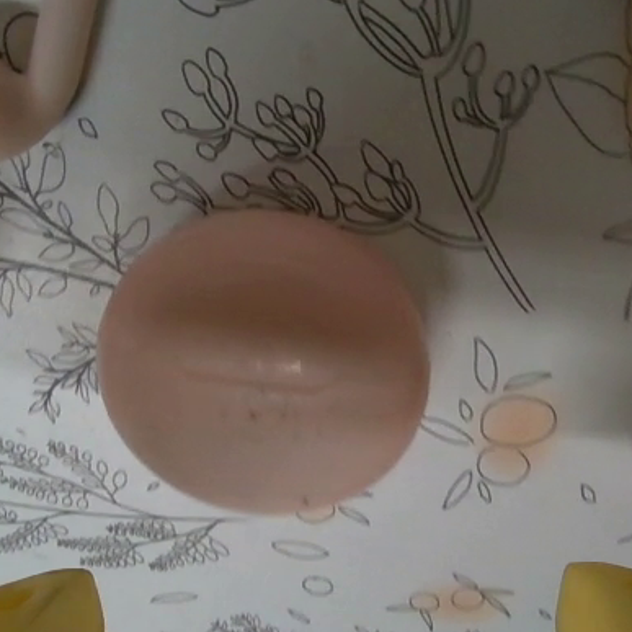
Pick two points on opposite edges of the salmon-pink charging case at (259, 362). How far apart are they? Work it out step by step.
True size ≈ 4.8 cm
Opposite edges: (98, 362), (428, 362)
Size in the image = 428 - 98 = 330 px
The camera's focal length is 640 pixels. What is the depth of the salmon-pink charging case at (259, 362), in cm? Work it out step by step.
Depth = focal length × true size / size in the image = 640 × 4.8 / 330 = 9.3 cm
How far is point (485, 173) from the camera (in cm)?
9.0
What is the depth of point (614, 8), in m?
0.079
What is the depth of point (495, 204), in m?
0.092
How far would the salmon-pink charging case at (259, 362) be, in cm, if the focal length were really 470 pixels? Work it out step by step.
Depth = focal length × true size / size in the image = 470 × 4.8 / 330 = 6.8 cm
